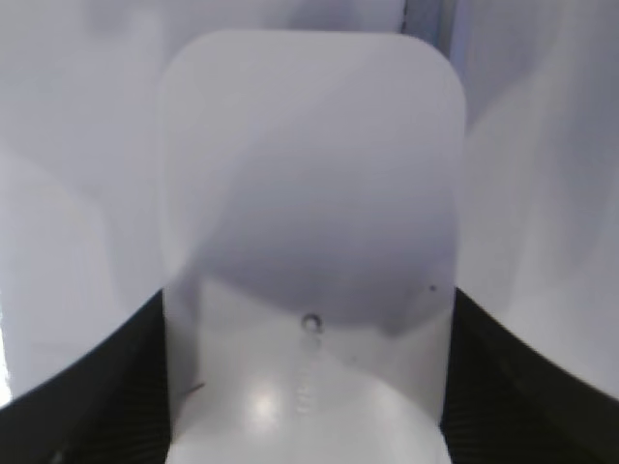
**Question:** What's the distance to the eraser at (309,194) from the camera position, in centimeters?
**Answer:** Roughly 9.4 centimeters.

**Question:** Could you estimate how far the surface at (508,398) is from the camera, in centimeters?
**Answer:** Roughly 7.5 centimeters.

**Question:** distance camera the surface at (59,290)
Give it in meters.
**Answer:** Roughly 0.153 meters.

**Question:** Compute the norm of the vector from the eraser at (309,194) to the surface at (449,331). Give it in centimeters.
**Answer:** Roughly 4.1 centimeters.

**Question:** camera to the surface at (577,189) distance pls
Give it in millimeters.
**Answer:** Roughly 161 millimeters.

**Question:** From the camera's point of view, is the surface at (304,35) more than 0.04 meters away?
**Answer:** Yep.

